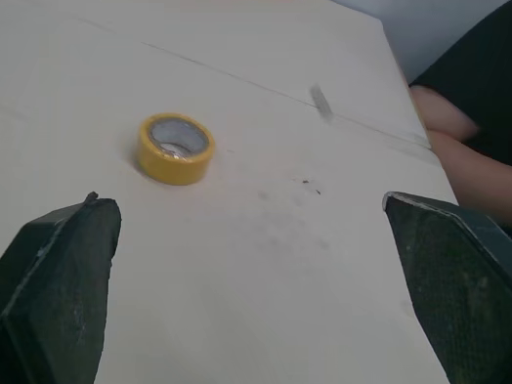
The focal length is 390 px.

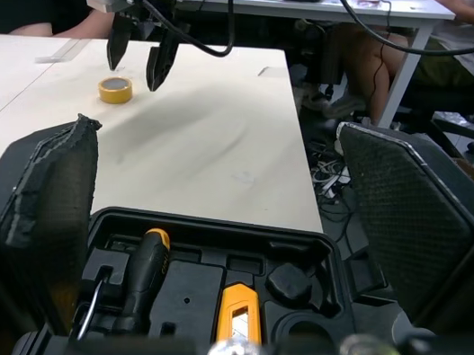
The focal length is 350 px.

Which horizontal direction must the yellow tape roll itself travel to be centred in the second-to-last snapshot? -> right
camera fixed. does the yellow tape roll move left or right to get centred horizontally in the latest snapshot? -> right
